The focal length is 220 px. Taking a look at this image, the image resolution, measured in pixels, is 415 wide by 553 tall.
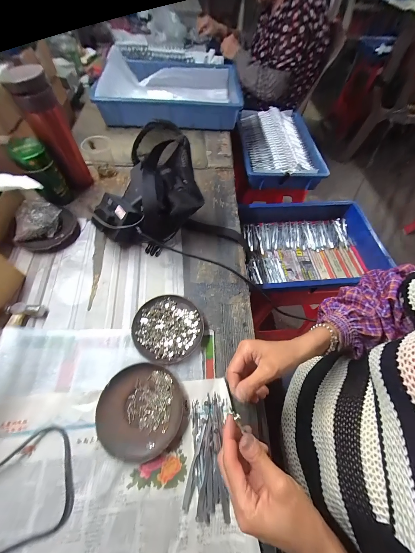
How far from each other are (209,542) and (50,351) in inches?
13.02

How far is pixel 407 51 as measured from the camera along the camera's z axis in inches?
47.85

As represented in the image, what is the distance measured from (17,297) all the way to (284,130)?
98.6cm

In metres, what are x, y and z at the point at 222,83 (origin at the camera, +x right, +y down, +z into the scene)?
(0.056, -0.703, 0.784)

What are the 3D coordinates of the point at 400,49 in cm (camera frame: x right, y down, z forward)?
(109.5, -129.4, 122.3)

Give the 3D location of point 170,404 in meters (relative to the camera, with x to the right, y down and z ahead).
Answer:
(-0.053, 0.186, 0.313)

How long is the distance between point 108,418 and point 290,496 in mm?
232

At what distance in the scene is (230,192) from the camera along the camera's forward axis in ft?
1.80

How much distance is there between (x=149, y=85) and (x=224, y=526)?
3.417 feet

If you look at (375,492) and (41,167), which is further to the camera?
(41,167)

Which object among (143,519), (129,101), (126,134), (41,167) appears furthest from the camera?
(126,134)

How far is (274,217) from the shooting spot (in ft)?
2.26

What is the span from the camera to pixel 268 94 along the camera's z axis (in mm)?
966

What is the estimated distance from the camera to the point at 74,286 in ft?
1.34

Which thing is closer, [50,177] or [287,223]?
[50,177]

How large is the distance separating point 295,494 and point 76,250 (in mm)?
499

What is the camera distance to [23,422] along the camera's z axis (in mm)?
296

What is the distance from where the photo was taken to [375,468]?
0.25 metres

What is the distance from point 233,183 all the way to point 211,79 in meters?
0.44

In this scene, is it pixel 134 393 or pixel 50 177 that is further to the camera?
pixel 50 177

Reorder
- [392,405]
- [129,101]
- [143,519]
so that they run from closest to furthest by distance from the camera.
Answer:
[392,405]
[143,519]
[129,101]

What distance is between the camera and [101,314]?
384 mm

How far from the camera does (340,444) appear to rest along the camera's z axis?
0.29 meters
